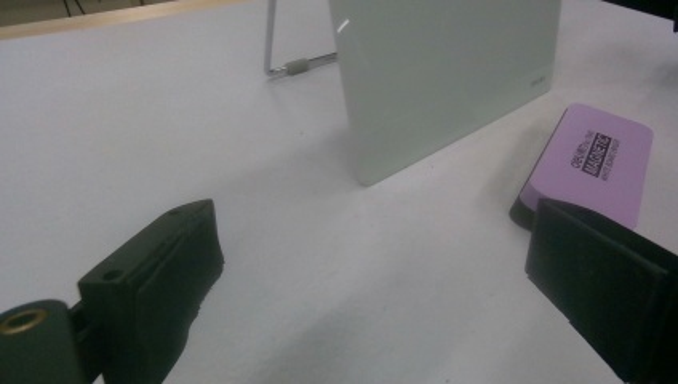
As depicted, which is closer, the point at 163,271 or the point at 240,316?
the point at 163,271

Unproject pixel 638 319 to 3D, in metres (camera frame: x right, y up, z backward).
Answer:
(0.053, -0.023, -0.061)

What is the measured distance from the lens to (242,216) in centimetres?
18.8

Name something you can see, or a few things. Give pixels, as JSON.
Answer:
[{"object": "thin metal leg", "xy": [271, 42]}]

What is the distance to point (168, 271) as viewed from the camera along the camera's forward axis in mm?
69

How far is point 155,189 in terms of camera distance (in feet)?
0.648

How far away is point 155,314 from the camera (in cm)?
6.4

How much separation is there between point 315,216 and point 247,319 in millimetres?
64

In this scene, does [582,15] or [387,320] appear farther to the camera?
[582,15]

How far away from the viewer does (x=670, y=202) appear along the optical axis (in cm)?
21.7

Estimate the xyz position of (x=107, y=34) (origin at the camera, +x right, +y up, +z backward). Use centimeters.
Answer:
(-21.5, 14.7, -32.0)

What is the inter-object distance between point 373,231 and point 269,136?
0.100 m

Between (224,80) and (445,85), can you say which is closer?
(445,85)

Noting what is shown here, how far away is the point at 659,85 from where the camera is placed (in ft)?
1.059

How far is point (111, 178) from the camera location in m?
0.201

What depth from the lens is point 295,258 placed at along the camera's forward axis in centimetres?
17.3

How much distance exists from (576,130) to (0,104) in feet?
1.264

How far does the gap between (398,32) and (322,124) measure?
0.285 feet
